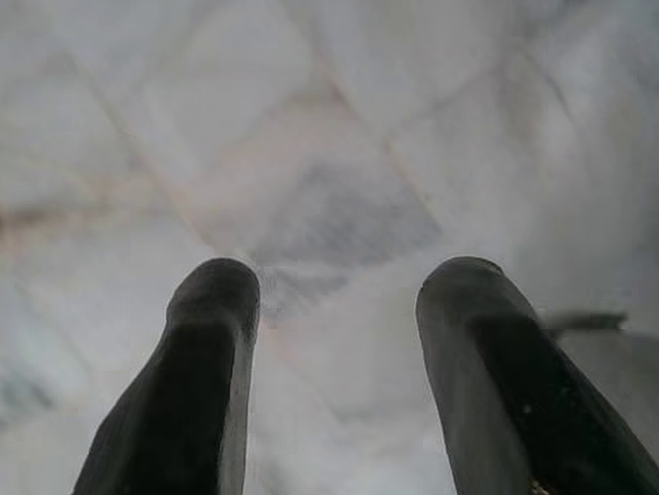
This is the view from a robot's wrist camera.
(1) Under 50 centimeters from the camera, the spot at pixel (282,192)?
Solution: No.
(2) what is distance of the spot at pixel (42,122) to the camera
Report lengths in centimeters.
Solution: 73.4 centimeters.
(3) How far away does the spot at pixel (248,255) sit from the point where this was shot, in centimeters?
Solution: 63.8 centimeters.
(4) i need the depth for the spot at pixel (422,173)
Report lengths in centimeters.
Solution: 63.4 centimeters.
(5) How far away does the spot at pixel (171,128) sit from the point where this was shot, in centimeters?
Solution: 65.2 centimeters.
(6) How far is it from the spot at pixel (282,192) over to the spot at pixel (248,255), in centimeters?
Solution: 8.6 centimeters.
